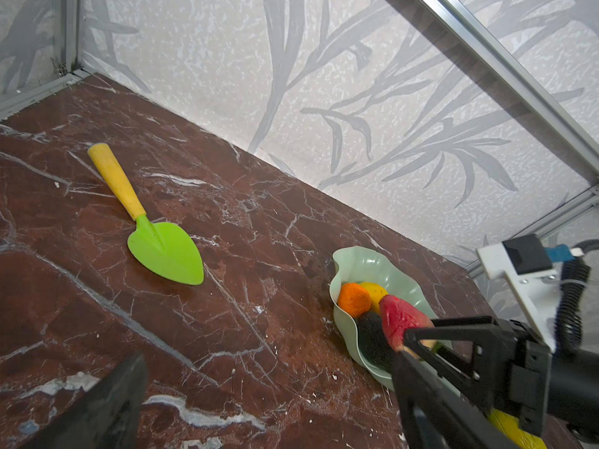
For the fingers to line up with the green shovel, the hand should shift 12.7 centimeters left.
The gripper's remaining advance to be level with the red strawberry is 15.9 centimeters.
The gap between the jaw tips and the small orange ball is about 31.7 centimeters.
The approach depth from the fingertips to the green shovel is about 20.7 centimeters.
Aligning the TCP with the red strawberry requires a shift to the right.
